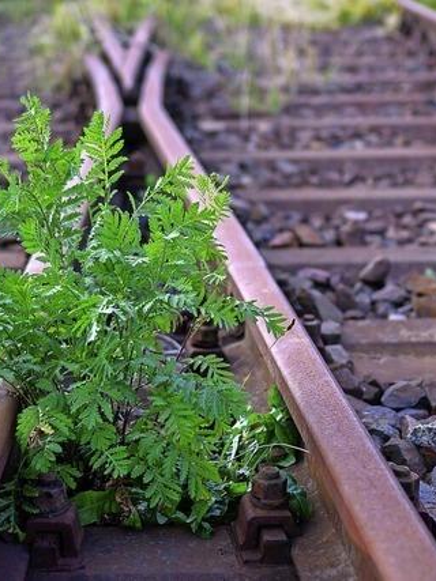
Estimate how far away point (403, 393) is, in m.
3.19
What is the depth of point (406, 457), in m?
2.77
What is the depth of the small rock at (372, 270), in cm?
427.0
